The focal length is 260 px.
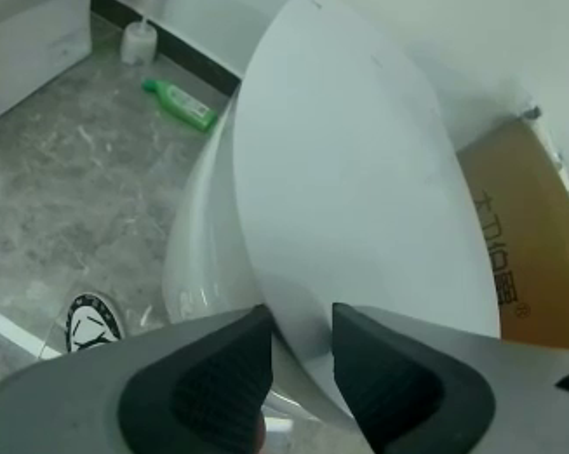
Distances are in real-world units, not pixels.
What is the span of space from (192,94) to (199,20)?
23.9 centimetres

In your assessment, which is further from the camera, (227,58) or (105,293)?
(227,58)

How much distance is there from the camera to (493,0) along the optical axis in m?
0.391

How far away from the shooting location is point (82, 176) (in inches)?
20.56

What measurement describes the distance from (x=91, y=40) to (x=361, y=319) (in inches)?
38.39

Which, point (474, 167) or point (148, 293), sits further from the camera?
point (474, 167)

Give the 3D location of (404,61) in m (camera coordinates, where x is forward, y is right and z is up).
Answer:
(0.479, 0.272, 0.365)

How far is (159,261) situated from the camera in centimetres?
57.0

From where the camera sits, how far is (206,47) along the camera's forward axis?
0.698 meters

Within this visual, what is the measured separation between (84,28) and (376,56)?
0.800 meters

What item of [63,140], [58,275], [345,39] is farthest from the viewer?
[63,140]

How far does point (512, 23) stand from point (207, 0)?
33.96 inches

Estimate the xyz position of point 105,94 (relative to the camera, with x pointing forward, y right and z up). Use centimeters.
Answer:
(59.8, -51.3, 35.2)

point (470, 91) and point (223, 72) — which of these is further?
point (223, 72)

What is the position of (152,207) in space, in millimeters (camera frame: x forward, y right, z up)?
(596, -317, 39)

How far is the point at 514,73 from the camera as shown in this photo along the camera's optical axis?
0.528 m

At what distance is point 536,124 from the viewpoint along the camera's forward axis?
0.548 m

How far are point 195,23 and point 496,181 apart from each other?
1041 millimetres

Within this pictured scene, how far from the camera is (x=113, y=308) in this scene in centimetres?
49.2

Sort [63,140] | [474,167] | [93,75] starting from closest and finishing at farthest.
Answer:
[63,140] < [93,75] < [474,167]

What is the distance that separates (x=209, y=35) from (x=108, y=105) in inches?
14.60

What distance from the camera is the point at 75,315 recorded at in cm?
44.8

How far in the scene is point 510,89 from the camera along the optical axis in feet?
1.874
